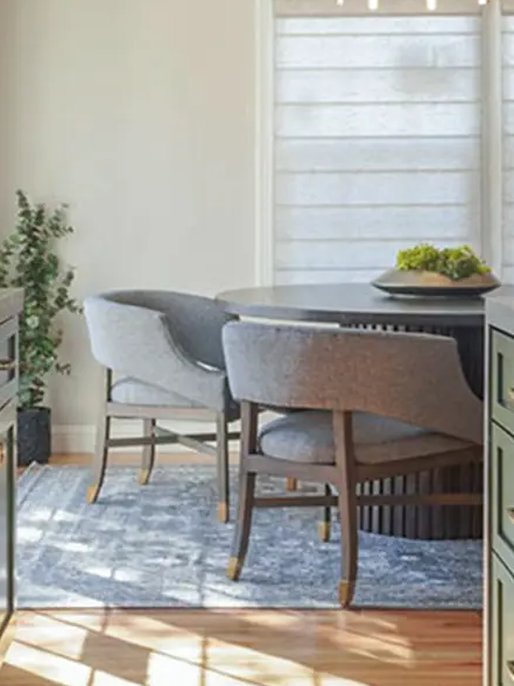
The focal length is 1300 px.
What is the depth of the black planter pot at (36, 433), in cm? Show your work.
Endpoints: (33, 406), (33, 464)
Physical size ~ 24.9 cm
Size in pixels = 464 - 406 = 58 px
Depth = focal length * physical size / size in pixels = 1300 * 24.9 / 58 = 558.1 cm
